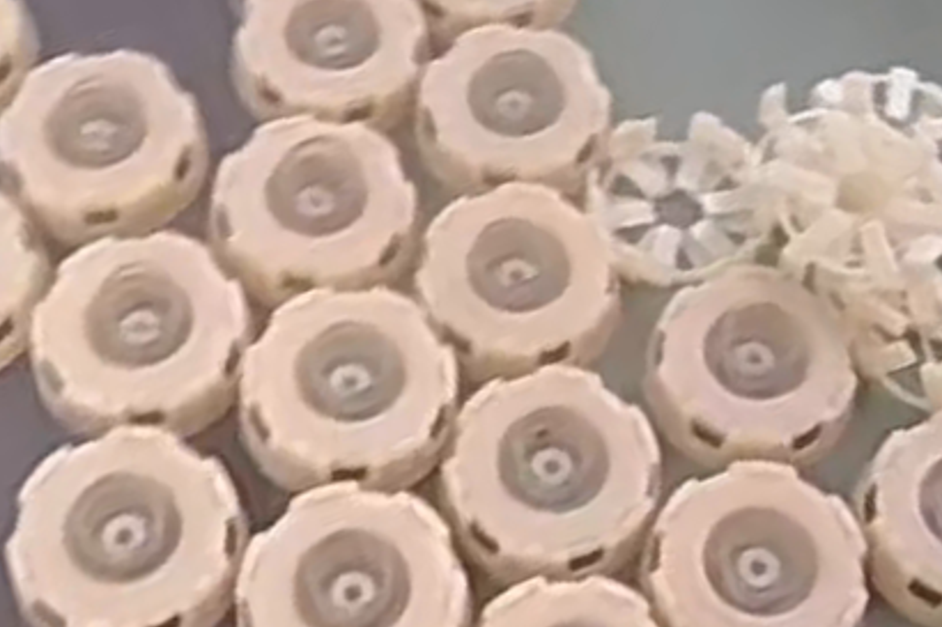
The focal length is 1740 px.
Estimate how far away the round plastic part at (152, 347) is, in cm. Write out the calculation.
Edges: (29, 334), (251, 334)
True span ≈ 6.6 cm
Span in the image = 251 - 29 = 222 px
Depth = focal length × true span / span in the image = 1740 × 6.6 / 222 = 51.7 cm
